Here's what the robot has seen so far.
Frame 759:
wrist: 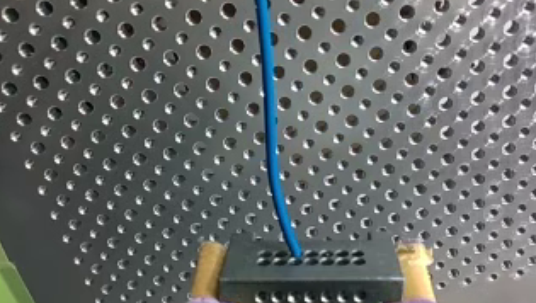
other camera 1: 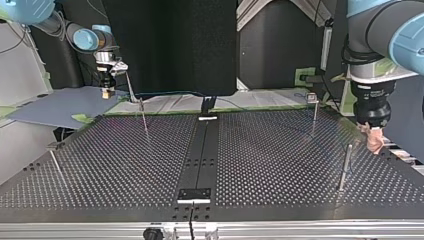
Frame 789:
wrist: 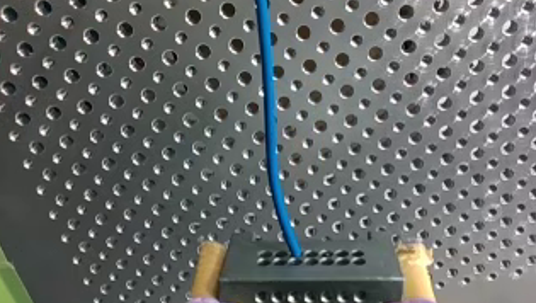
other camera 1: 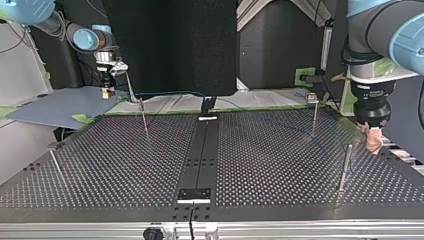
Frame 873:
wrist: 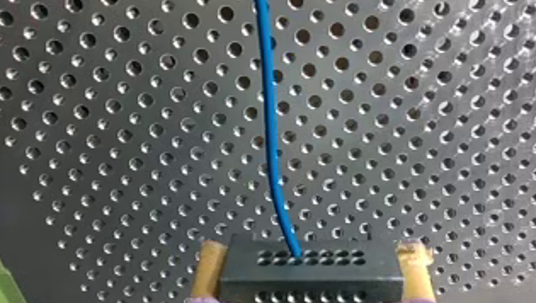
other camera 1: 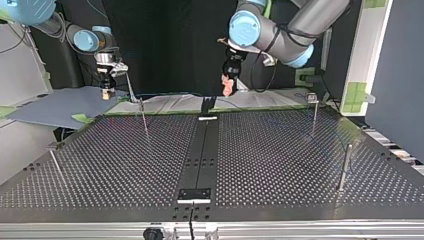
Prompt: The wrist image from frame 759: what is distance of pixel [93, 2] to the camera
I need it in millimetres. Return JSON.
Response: {"result_mm": 300}

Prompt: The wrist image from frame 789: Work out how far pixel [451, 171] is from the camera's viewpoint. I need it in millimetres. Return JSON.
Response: {"result_mm": 344}

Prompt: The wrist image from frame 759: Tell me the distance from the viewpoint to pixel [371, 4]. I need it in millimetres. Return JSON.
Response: {"result_mm": 296}

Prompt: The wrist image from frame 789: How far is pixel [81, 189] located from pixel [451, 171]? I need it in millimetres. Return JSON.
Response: {"result_mm": 252}

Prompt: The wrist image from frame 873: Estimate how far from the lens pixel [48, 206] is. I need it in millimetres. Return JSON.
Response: {"result_mm": 355}

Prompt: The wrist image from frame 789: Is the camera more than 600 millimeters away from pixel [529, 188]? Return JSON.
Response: {"result": false}

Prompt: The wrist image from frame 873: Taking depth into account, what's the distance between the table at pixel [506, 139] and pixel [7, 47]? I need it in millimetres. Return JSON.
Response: {"result_mm": 307}

